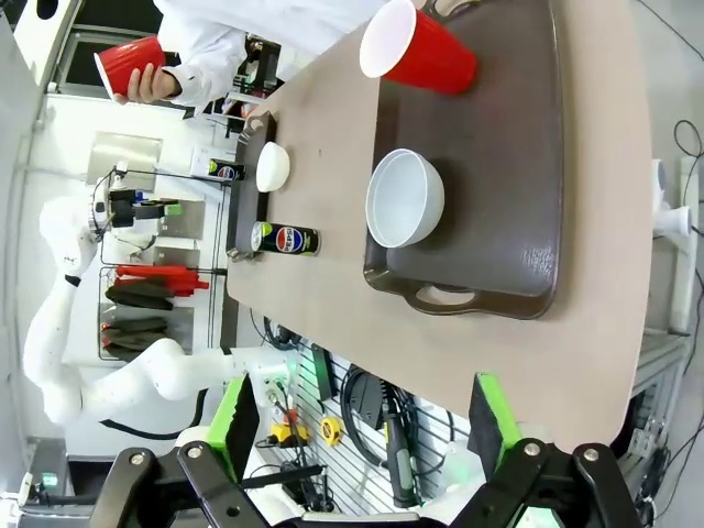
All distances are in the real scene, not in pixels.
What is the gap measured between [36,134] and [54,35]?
115.5cm

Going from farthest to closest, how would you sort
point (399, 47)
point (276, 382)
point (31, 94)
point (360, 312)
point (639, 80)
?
1. point (31, 94)
2. point (276, 382)
3. point (360, 312)
4. point (399, 47)
5. point (639, 80)

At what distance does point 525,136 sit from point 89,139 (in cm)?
476.7

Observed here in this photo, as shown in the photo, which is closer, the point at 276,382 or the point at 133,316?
the point at 276,382

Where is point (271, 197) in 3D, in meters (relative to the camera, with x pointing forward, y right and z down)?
(0.953, -0.200, -0.183)

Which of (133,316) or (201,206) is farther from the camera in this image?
(201,206)

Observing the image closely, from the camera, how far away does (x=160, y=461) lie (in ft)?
0.379

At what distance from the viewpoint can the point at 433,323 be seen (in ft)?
1.515

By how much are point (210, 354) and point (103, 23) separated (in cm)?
498.0

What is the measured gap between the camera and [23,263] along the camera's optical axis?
3362 mm

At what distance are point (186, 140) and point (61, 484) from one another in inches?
183.75

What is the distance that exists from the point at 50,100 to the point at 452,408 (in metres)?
5.083

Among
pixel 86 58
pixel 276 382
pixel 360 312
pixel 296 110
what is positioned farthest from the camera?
pixel 86 58

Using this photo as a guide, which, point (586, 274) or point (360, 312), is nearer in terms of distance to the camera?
point (586, 274)

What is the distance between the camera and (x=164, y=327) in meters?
4.310

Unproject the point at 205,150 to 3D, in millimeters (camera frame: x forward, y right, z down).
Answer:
(4384, -1759, -1455)

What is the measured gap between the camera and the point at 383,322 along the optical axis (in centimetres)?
54.4

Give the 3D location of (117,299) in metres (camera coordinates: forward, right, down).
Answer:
(3.956, -2.658, 0.309)

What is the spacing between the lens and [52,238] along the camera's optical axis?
69.7 cm

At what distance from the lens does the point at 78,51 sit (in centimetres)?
347.9

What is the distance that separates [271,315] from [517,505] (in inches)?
33.42

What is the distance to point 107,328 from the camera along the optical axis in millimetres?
3948

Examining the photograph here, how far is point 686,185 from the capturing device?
77.0 cm
